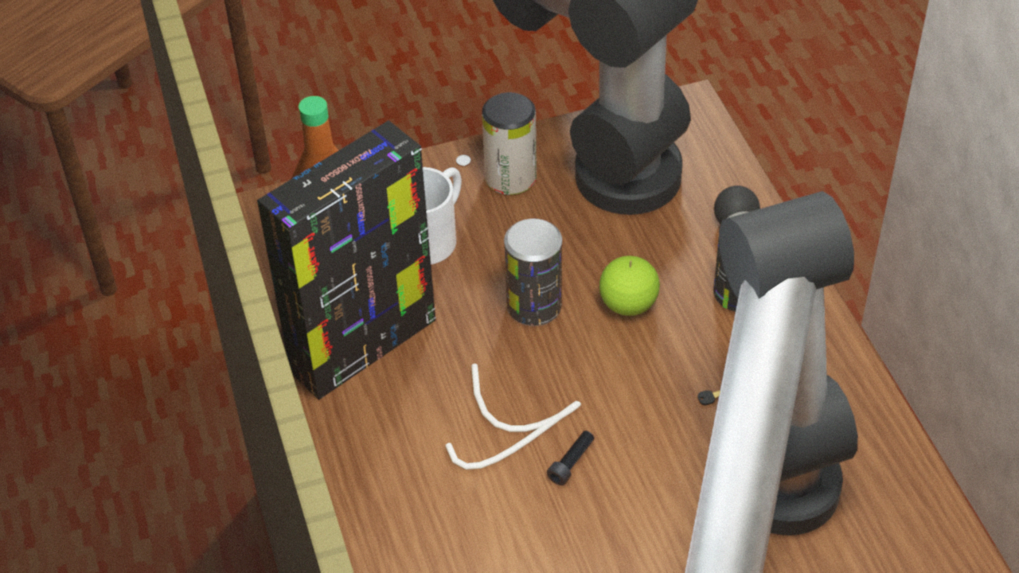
Q1. Tell me the distance from the viewpoint to the can near (509,143). Give it in metres.
A1. 2.07 m

Q2. Tell me the distance from the viewpoint to the bolt near (569,459). Give it in metres.
A2. 1.84 m

Q3. Tell me the distance from the viewpoint to the point at (272,255). Give it in metres.
A3. 1.79 m

Q4. Tell me the distance from the viewpoint to the point at (396,341). Give it in metres.
A4. 1.97 m

